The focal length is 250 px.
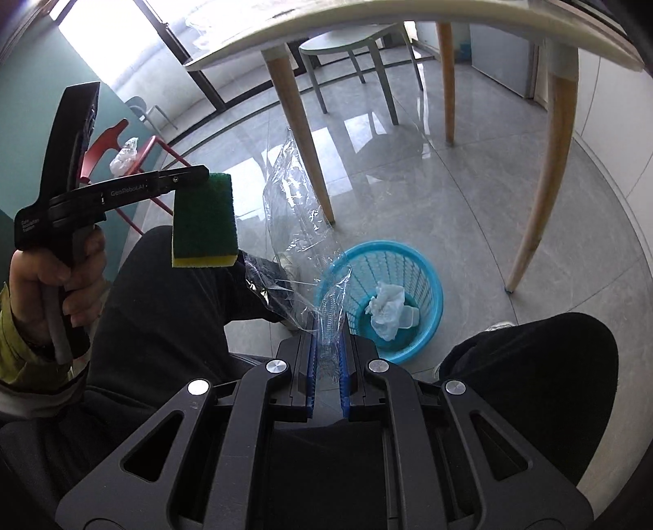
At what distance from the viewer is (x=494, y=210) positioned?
75.4 centimetres

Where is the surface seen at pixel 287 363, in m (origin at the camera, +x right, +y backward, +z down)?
(-0.013, -0.082, 0.037)

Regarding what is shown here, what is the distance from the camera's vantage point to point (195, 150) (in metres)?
1.78

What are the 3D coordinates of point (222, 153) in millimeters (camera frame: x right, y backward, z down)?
(-719, -1548, -732)

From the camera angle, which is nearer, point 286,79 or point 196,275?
point 196,275

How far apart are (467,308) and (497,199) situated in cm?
44.2

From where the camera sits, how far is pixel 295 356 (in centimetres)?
9.0

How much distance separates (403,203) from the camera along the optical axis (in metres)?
0.90

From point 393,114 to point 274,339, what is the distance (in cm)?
113.8

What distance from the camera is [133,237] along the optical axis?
1.50 m

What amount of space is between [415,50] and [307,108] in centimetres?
117.2

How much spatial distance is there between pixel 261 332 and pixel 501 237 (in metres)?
0.91

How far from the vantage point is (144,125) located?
178.0 cm

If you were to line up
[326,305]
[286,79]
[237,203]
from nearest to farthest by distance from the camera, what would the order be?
[326,305] → [286,79] → [237,203]

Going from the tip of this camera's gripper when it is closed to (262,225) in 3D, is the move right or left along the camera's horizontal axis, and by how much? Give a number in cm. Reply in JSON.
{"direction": "left", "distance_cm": 27.7}

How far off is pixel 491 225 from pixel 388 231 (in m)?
0.38

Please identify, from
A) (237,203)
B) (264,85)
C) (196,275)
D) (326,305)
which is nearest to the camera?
(326,305)

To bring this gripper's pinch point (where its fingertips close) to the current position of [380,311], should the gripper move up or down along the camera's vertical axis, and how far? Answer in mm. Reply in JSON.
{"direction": "down", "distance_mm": 113}

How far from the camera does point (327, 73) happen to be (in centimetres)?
163.2

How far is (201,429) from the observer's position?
0.05 metres

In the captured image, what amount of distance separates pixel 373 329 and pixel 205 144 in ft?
6.32

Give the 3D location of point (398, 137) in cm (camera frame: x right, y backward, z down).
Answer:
(34.5, -105.3, -57.2)

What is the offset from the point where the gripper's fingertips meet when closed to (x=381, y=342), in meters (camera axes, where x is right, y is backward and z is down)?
(0.159, -0.555, 0.204)

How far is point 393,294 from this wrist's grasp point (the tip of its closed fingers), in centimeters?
58.7

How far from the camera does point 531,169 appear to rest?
2.463 ft

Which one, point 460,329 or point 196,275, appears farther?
point 460,329
